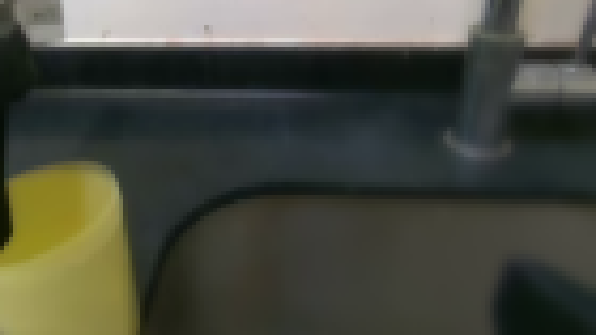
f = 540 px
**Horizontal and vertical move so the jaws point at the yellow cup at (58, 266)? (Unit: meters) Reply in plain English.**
Shift 0.072 m to the left and 0.085 m down.

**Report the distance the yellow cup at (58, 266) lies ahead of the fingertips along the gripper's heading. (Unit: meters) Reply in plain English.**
0.078 m in the pointing direction.

